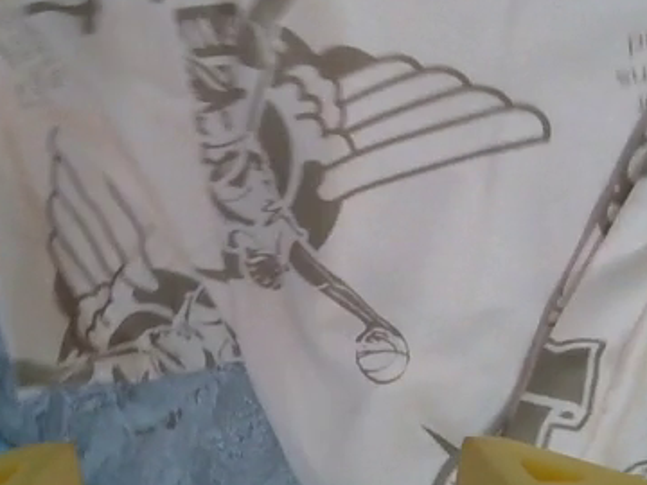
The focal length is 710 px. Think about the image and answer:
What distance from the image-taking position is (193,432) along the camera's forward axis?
25.1 centimetres

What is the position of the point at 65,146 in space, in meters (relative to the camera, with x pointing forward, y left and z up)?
(0.226, 0.085, 0.032)

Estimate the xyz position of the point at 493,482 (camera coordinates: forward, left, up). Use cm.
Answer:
(8.2, -1.9, -2.7)

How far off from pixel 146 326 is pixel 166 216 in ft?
0.141

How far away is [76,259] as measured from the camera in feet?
0.791

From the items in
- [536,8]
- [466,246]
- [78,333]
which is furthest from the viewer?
[78,333]

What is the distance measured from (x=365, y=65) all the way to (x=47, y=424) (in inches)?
7.58

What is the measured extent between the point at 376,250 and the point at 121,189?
0.086 metres

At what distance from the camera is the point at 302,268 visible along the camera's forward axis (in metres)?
0.214

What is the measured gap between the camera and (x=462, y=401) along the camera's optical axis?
212mm

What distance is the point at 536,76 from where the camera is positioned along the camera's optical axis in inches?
6.81

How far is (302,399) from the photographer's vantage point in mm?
230

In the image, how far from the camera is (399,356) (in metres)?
0.214

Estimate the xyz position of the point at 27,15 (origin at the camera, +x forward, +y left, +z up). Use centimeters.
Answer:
(21.3, 9.4, 7.2)

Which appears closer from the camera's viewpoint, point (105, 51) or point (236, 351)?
point (105, 51)

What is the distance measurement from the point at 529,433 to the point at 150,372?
0.126 meters

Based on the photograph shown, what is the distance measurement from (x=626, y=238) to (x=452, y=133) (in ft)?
0.162

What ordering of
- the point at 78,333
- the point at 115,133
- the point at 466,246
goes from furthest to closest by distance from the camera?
the point at 78,333, the point at 115,133, the point at 466,246

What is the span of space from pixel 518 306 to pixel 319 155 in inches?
2.67

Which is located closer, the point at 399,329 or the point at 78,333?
the point at 399,329

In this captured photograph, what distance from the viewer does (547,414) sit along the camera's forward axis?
20.5 centimetres

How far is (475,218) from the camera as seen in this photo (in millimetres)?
190

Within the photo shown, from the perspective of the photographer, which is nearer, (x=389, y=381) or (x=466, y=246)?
(x=466, y=246)
